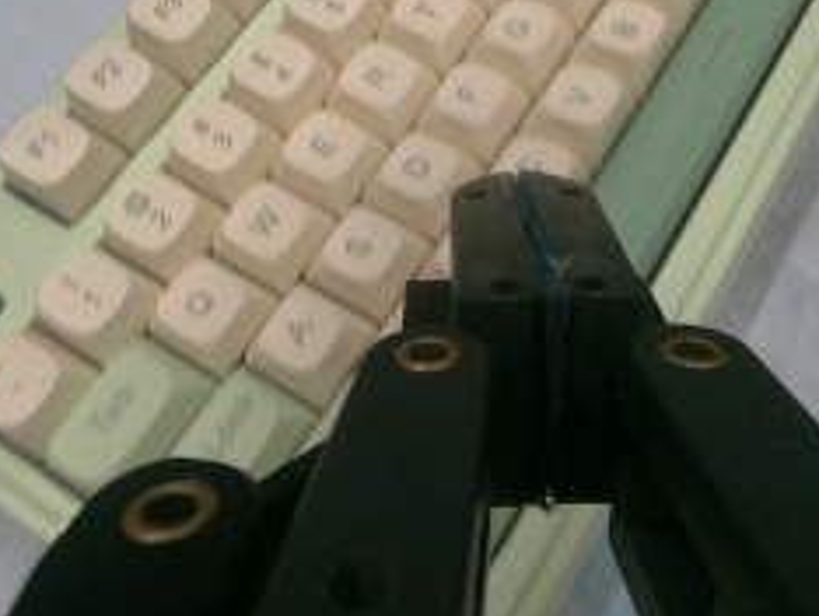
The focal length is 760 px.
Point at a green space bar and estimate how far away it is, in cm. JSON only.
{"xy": [670, 148], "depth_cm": 14.1}
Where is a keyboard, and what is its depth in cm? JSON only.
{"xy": [418, 29], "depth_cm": 15.5}
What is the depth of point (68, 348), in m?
0.135
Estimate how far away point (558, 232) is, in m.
0.094
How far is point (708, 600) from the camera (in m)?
0.070
